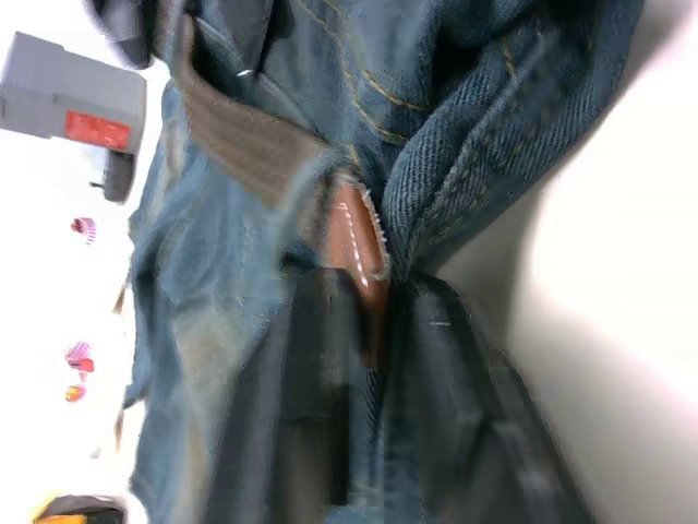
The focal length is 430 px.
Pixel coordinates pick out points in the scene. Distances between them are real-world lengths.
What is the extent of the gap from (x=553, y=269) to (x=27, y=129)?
2.293 feet

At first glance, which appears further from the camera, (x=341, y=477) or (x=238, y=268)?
(x=238, y=268)

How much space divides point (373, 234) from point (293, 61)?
94 millimetres

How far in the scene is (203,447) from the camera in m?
0.234

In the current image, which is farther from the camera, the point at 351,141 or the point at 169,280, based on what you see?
the point at 169,280

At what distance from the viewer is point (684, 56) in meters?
0.075

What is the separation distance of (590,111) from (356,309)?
0.196 feet

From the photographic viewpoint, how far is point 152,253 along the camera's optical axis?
0.316 meters

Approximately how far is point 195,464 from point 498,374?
234 millimetres

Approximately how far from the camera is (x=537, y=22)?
0.247 ft

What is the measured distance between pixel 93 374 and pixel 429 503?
55.1 centimetres

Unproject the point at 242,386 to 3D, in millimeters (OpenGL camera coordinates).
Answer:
(-15, -19, -63)

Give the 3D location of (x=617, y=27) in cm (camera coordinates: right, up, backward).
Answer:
(5.0, 4.3, -7.7)

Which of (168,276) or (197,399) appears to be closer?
(197,399)

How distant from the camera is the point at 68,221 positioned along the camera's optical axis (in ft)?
2.083

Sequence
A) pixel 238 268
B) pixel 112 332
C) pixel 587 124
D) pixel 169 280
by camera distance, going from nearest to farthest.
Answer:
1. pixel 587 124
2. pixel 238 268
3. pixel 169 280
4. pixel 112 332

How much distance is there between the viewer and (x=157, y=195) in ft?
1.358

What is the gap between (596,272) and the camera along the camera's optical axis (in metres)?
0.083

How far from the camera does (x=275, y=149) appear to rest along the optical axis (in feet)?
0.433

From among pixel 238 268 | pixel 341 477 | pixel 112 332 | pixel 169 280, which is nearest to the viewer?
pixel 341 477

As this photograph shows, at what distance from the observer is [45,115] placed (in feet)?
1.840

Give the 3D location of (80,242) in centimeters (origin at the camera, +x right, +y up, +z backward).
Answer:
(-39.5, 2.7, -62.8)

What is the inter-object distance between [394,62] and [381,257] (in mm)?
38
